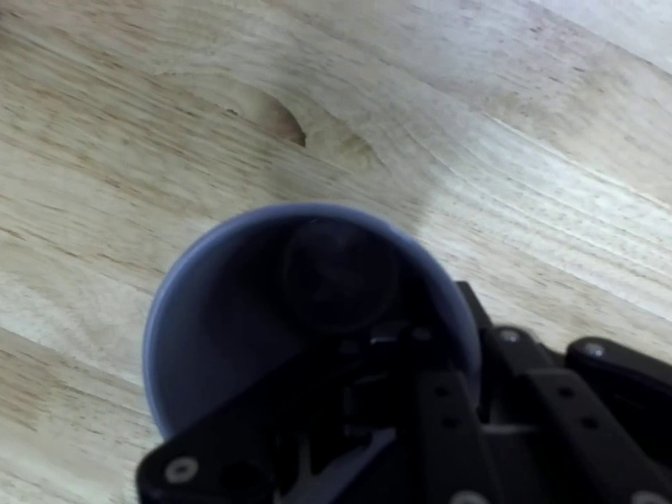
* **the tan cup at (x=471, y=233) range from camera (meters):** not visible
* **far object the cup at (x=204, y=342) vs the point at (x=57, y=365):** point at (x=57, y=365)
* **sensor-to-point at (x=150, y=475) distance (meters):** 0.083
